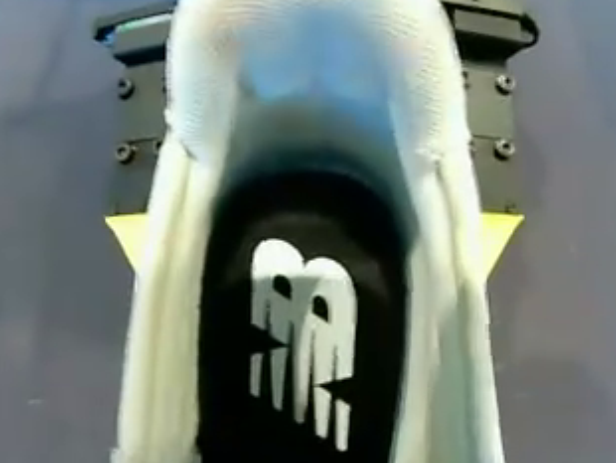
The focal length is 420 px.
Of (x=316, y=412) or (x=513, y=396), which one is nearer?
(x=316, y=412)

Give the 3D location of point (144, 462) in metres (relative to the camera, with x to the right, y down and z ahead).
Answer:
(-0.029, 0.037, 0.059)

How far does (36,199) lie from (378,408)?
0.580 feet

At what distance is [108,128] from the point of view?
0.180m

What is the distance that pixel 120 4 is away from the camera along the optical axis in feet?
0.674

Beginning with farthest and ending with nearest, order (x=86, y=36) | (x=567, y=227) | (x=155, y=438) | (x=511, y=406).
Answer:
(x=86, y=36) → (x=567, y=227) → (x=511, y=406) → (x=155, y=438)

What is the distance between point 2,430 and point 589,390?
0.890 ft

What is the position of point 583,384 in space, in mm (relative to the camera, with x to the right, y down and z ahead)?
(121, 60, 145)

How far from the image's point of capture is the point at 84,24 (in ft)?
0.665

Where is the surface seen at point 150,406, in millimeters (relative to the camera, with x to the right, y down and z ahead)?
(-28, 29, 65)

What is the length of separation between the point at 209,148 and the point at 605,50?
0.257 meters

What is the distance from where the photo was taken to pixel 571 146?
0.579ft

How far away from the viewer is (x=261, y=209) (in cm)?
11.8

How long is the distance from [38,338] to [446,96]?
0.179 m

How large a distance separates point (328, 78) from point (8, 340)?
17.7 cm

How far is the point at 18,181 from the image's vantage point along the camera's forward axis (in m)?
0.175

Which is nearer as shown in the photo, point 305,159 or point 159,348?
point 159,348

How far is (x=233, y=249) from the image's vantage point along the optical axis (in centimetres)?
11.8

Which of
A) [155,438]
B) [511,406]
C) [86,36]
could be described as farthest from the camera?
[86,36]

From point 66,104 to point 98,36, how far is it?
0.089m

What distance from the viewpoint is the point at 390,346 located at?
11.3 cm

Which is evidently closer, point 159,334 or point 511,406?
point 159,334

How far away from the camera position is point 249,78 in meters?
0.070
